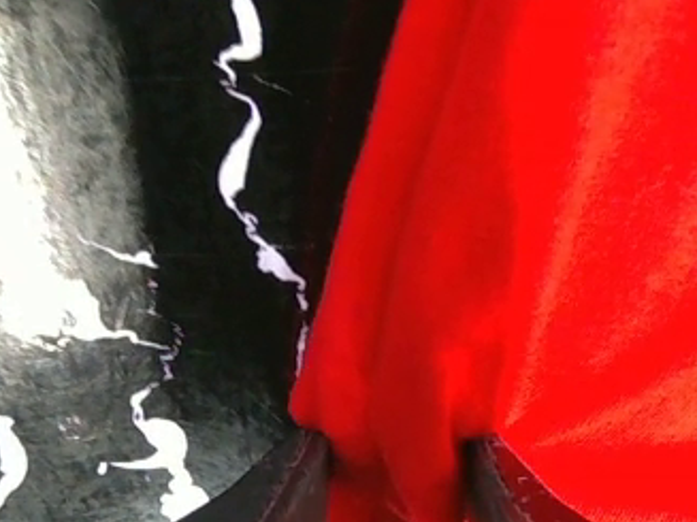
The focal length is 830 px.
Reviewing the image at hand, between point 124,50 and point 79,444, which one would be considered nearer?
point 124,50

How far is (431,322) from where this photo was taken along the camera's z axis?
12.1 centimetres

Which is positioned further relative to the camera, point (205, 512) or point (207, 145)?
point (207, 145)

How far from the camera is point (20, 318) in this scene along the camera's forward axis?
5.13 inches

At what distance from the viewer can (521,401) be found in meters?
0.14

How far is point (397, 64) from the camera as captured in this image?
0.386 ft

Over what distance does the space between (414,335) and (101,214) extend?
4.9cm

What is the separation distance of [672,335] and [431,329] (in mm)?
47

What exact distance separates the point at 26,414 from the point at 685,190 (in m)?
0.11

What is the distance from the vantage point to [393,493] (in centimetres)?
13.2

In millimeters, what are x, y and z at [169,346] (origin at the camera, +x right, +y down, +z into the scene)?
(-29, 14, 136)

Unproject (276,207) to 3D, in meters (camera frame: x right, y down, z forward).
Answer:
(-0.011, -0.008, 0.129)

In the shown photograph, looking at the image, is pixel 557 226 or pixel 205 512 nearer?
pixel 205 512

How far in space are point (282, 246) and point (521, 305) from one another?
38mm

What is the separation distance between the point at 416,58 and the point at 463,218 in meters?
0.02

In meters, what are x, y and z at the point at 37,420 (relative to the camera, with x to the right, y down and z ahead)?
(-0.051, 0.027, 0.138)

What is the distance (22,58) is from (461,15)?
0.06m

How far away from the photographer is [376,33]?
0.12 meters

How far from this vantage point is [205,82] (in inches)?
4.71

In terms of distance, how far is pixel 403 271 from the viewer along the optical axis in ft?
0.40

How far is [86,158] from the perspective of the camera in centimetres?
12.2
